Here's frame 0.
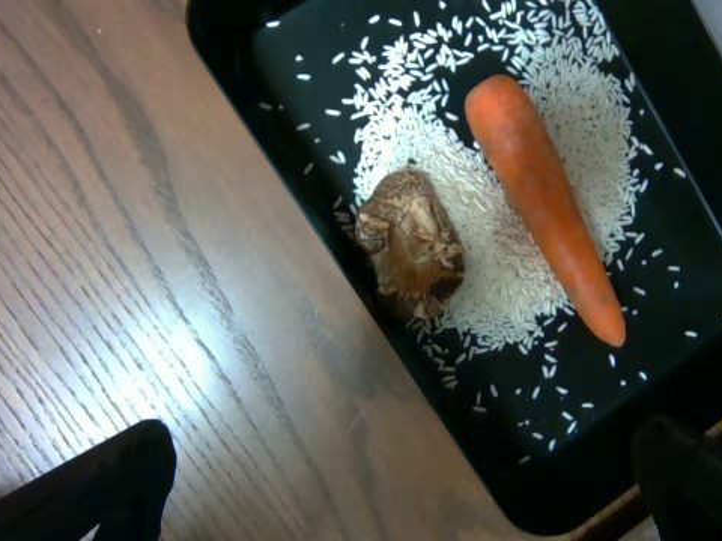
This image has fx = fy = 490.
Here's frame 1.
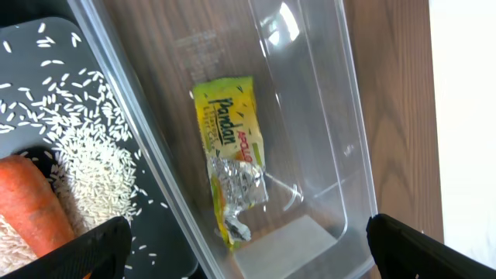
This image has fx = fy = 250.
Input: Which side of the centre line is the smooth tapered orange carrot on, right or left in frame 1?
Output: left
